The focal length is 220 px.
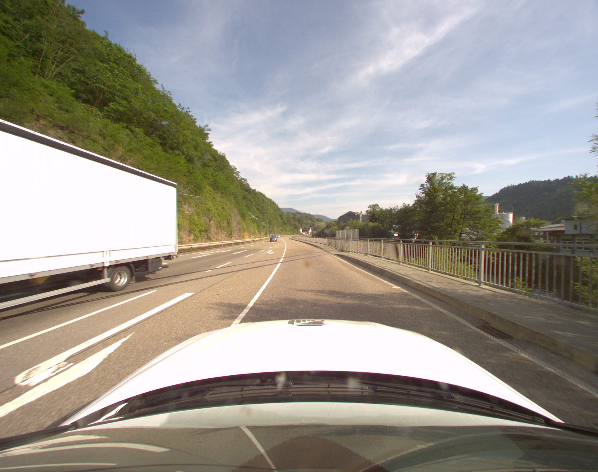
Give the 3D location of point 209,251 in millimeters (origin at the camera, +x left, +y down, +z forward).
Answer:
(9450, 1655, 22578)

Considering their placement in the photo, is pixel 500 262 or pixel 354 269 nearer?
pixel 500 262

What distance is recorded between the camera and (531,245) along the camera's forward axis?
4623 mm

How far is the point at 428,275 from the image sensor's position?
7502mm

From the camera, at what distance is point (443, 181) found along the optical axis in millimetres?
56005

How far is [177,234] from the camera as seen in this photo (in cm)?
908

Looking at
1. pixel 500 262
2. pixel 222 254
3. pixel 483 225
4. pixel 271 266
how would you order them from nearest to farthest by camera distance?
1. pixel 500 262
2. pixel 271 266
3. pixel 222 254
4. pixel 483 225

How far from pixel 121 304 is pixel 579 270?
926cm

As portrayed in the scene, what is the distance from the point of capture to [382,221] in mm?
66831

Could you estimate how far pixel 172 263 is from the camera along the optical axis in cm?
869

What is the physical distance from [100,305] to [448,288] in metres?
8.56

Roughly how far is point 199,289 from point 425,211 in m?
59.5

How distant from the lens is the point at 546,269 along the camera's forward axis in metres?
4.41

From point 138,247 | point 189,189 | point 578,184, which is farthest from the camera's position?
point 189,189

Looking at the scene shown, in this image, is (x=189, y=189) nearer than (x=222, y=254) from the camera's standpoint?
No

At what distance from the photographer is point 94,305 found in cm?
544

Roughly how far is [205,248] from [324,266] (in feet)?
70.0

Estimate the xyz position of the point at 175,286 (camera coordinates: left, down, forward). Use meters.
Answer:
(4.05, 1.63, 7.10)

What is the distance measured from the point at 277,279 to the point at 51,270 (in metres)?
5.56

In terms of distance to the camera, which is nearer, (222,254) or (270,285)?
(270,285)

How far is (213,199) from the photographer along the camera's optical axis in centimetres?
4866

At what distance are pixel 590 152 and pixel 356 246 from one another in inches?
557

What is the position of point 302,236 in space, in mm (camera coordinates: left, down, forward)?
(370, 557, 69674)
